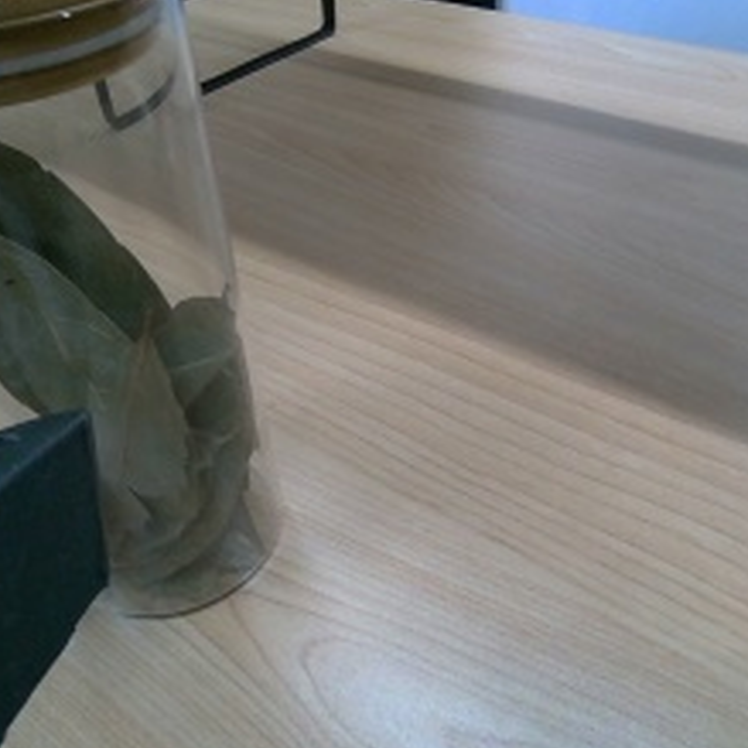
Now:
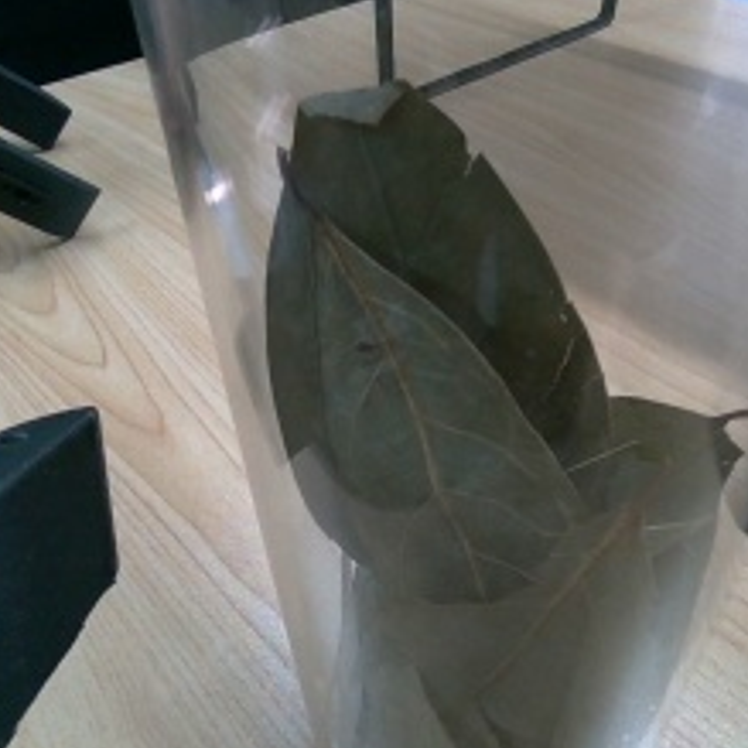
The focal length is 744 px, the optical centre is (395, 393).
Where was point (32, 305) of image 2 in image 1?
out of view
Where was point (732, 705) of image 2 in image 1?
[344, 496]
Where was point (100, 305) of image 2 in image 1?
out of view
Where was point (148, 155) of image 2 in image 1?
out of view
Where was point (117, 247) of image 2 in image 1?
out of view
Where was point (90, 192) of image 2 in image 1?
out of view
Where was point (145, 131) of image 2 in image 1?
out of view
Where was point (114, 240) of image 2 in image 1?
out of view
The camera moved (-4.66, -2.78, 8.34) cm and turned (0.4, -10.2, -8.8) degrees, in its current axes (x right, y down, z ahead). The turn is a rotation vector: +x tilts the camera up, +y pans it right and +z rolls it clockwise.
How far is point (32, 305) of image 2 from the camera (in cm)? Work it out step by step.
Match in image 1: out of view, so can't triangulate
Estimated depth ≈ 25.5 cm
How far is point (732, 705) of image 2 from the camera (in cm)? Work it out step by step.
Match in image 1: (344, 496)
Lens distortion: small
Without the rotation = (344, 496) rotated by (-0.4, 10.2, 8.8) degrees = (461, 503)
Parallax in x = 461 - 732 = -271 px
Pixels from centre = 461 - 395 = 66 px
Depth = (focal length × move right - pixels from centre × move ahead) / parallax = (744 × (-4.66) - 66 × 8.34) / (-271) = (-3467.04 - 550.44) / (-271) = -4017.48 / (-271) = 14.8 cm
